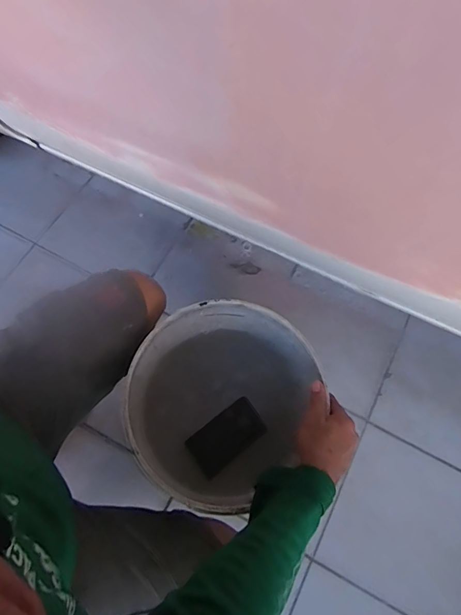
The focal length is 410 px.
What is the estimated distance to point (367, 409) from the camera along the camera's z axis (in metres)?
0.92

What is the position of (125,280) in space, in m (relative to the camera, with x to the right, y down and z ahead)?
(-0.163, -0.041, 0.643)

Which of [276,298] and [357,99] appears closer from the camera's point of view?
[357,99]

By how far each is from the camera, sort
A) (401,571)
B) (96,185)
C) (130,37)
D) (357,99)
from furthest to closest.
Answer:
1. (96,185)
2. (401,571)
3. (130,37)
4. (357,99)

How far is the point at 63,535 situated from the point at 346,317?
29.93 inches

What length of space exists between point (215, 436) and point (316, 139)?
466 millimetres

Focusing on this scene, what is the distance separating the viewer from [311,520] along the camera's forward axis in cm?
49.2

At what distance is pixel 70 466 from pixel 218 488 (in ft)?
1.33

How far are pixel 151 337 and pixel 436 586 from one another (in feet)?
2.38

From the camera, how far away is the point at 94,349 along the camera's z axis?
61.8 cm

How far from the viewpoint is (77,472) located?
873mm

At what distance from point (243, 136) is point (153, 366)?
0.39 m

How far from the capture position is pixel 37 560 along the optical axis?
0.32 m

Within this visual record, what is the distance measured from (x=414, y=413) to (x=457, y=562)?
286 millimetres

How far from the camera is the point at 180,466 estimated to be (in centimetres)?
65.3

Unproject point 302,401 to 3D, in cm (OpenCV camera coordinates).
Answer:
(11.8, 15.3, 67.6)

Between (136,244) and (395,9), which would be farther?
(136,244)

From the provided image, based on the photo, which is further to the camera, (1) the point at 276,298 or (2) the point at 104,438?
(1) the point at 276,298

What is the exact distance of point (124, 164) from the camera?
0.68 m

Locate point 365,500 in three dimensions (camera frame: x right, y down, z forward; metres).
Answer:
(0.277, 0.396, 0.848)

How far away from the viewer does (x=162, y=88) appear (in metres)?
0.48

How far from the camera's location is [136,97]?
1.688 feet

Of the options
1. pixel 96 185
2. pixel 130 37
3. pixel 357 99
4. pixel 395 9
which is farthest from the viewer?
pixel 96 185
